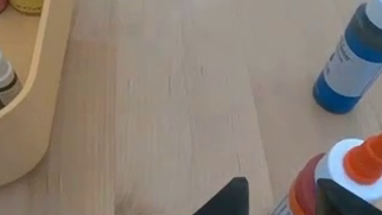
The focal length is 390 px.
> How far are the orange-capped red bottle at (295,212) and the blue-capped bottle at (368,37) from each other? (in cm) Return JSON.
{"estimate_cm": 11.4}
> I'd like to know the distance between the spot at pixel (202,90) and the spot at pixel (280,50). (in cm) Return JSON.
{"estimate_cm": 7.6}
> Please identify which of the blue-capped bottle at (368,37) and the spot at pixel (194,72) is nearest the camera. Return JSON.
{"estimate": "blue-capped bottle at (368,37)"}
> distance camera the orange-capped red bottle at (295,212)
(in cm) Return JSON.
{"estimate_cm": 16.4}
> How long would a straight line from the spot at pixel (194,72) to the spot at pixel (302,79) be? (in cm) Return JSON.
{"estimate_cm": 8.1}
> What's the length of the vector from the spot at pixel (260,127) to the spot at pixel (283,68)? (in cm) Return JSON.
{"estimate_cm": 5.8}
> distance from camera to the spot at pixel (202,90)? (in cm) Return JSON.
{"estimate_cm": 26.9}
